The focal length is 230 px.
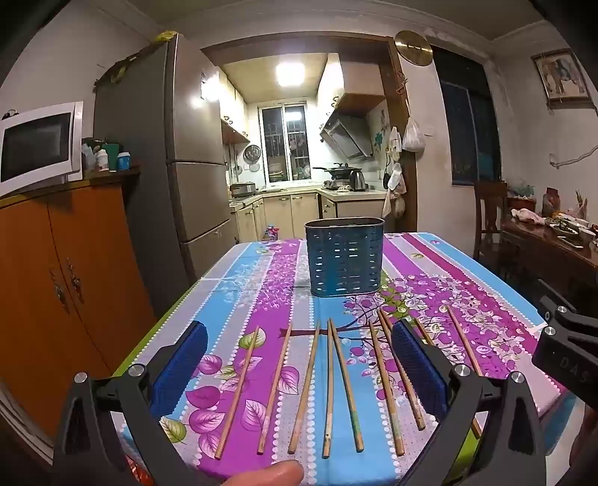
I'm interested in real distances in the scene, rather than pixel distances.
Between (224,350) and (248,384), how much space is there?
0.085 meters

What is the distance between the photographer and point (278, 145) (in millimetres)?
3430

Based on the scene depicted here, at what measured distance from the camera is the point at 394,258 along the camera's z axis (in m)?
0.595

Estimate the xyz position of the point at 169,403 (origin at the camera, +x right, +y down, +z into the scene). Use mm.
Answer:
(-50, 58, 65)

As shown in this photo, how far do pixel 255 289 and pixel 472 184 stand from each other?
6.516ft

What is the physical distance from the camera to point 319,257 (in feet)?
1.413

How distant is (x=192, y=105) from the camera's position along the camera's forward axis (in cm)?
85.2

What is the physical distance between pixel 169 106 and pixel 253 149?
280.2 centimetres

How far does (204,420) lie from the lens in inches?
7.84

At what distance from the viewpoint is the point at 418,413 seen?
0.180 metres

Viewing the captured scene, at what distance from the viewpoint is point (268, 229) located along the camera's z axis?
10.014ft

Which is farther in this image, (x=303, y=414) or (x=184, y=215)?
(x=184, y=215)

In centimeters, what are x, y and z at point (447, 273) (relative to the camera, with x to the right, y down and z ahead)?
(36.2, 4.4, 47.4)

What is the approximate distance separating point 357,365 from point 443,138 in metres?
1.819

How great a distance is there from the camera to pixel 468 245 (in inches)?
63.79

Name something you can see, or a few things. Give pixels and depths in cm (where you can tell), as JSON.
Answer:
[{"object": "microwave", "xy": [37, 144]}, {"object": "table", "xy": [486, 277], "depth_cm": 42.1}, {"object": "fridge", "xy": [161, 168], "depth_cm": 80.2}, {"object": "blue perforated utensil holder", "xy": [344, 258], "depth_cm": 42.1}, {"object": "orange cabinet", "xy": [56, 280]}]

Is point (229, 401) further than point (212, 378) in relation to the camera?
No

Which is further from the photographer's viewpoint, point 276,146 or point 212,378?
point 276,146
